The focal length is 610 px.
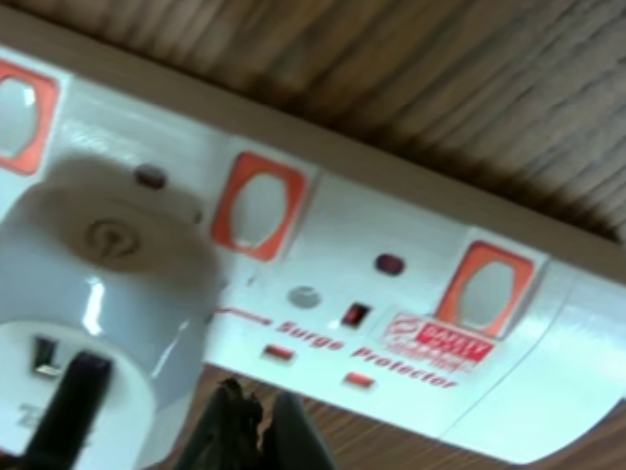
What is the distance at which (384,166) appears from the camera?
0.452 feet

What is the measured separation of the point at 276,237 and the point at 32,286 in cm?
5.2

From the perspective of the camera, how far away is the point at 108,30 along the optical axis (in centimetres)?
12.9

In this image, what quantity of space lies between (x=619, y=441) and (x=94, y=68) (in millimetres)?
204

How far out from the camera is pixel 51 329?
0.10m

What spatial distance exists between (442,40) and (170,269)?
2.90 inches

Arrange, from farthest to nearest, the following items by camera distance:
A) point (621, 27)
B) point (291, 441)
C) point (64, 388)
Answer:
1. point (621, 27)
2. point (64, 388)
3. point (291, 441)

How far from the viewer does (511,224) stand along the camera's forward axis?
144 mm

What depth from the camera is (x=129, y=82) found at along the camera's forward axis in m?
0.12

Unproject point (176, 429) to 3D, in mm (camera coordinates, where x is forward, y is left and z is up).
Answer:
(130, 29, -41)

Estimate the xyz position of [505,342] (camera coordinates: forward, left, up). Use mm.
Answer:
(149, -45, -25)

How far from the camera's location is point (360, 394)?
16.7cm

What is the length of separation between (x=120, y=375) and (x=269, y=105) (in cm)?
6.8

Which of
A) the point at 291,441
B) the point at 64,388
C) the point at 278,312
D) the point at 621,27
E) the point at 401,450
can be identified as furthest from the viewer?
the point at 401,450

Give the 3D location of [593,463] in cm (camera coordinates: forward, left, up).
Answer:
(22.5, -9.8, -8.0)

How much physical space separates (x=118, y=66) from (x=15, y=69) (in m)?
0.02

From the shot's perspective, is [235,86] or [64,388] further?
[235,86]

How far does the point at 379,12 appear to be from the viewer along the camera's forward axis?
124 mm

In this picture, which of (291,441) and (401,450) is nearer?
(291,441)

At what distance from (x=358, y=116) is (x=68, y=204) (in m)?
0.07

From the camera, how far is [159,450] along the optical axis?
0.13 metres

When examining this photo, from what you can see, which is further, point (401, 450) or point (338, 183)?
point (401, 450)

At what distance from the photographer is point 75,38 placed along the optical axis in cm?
12.3
